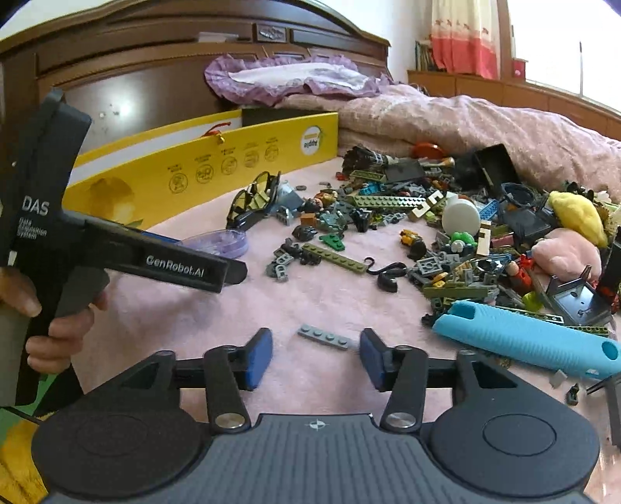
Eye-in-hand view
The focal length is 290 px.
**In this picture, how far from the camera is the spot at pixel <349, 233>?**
Maybe 28.4 cm.

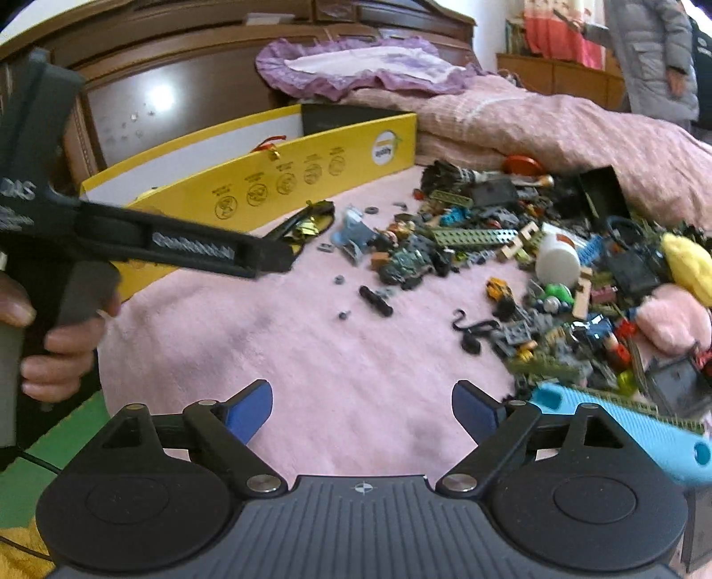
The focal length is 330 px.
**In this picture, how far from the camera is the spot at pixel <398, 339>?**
Maybe 22.3 cm.

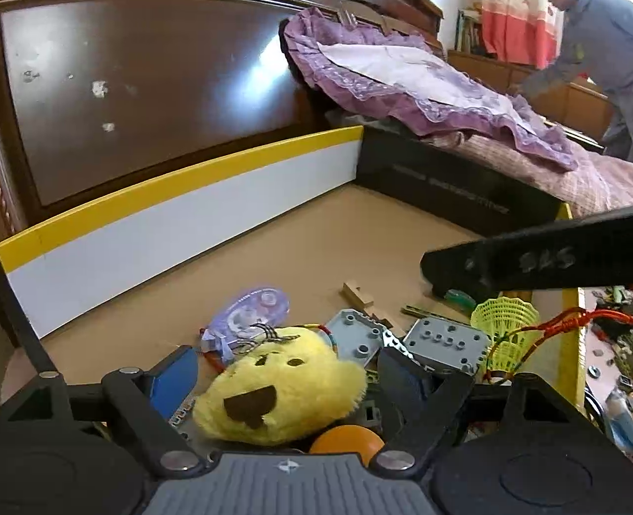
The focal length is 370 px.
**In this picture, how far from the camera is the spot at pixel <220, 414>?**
Maybe 17.2 cm.

